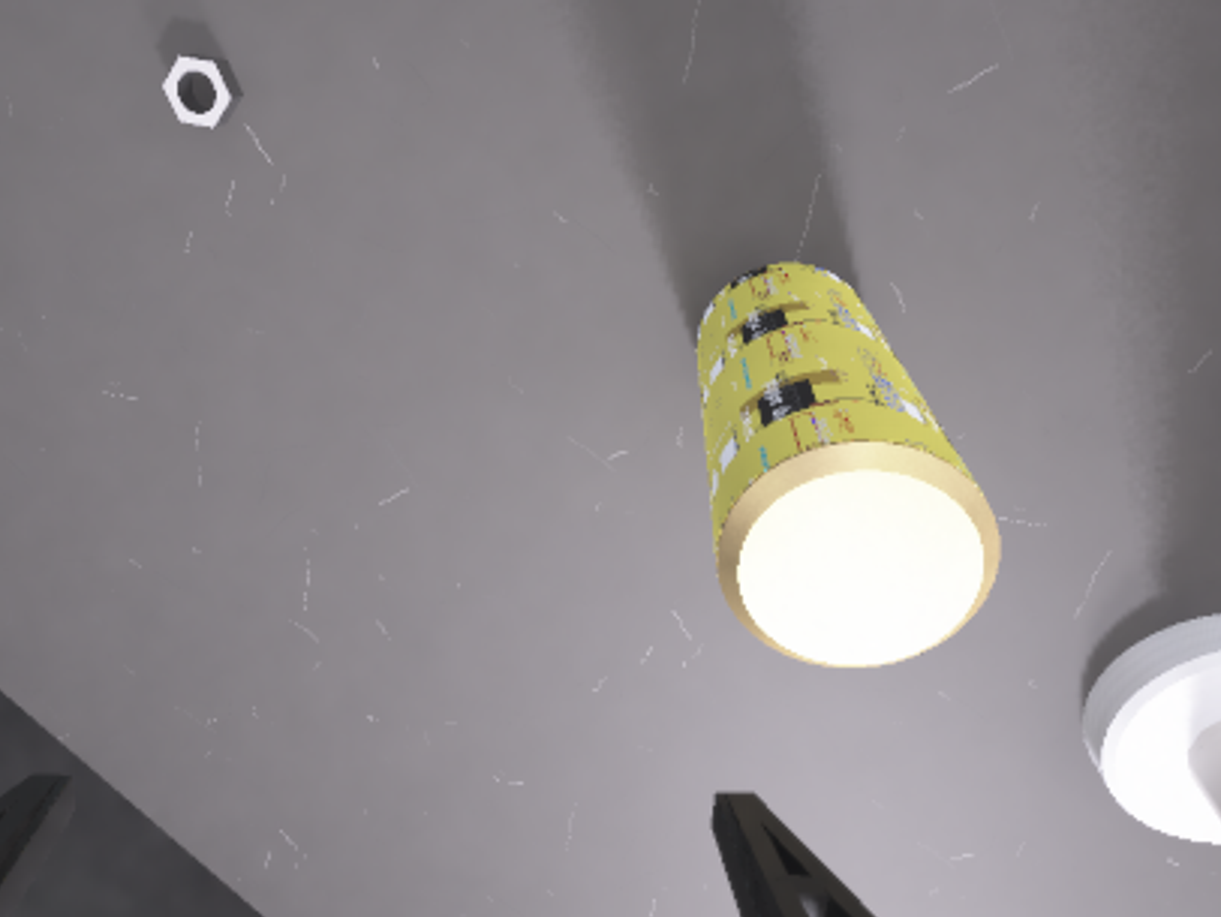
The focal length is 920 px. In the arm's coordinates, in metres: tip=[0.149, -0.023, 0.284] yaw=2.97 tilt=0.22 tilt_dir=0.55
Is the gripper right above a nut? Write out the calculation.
Nut: pixel (184, 97)
Where the gripper would land: (553, 323)
Offset right in the picture ≈ -0.121 m
Offset up in the picture ≈ 0.066 m
Picture right, in the arm's axes = (cos(yaw), sin(yaw)) = (cos(2.97), sin(2.97)) = (-0.985, 0.171)
Picture up, in the arm's axes = (-sin(yaw), cos(yaw)) = (-0.171, -0.985)
Move = offset right · picture right + offset up · picture up = -0.121 · (-0.985, 0.171) + 0.066 · (-0.171, -0.985) = (0.108, -0.086) m
Target = tip + move = (0.149, -0.023) + (0.108, -0.086) = (0.257, -0.109) m
Distance to move = √(0.108² + (-0.086)²) = 0.138 m
Lined up (within 0.02 m)? 0.138 ≥ 0.02, so no
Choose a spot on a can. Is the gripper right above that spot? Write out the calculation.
Can: pixel (831, 479)
Where the gripper would land: (553, 323)
Offset right in the picture ≈ 0.064 m
Offset up in the picture ≈ 0.021 m (as if seen from straight overhead; perspective puts the point's pixel below the landing spot)
Picture right, in the arm's axes = (cos(yaw), sin(yaw)) = (cos(2.97), sin(2.97)) = (-0.985, 0.171)
Picture up, in the arm's axes = (-sin(yaw), cos(yaw)) = (-0.171, -0.985)
Move = offset right · picture right + offset up · picture up = 0.064 · (-0.985, 0.171) + 0.021 · (-0.171, -0.985) = (-0.067, -0.010) m
Target = tip + move = (0.149, -0.023) + (-0.067, -0.010) = (0.082, -0.033) m
Distance to move = √((-0.067)² + (-0.010)²) = 0.068 m
Lined up (within 0.02 m)? 0.068 ≥ 0.02, so no
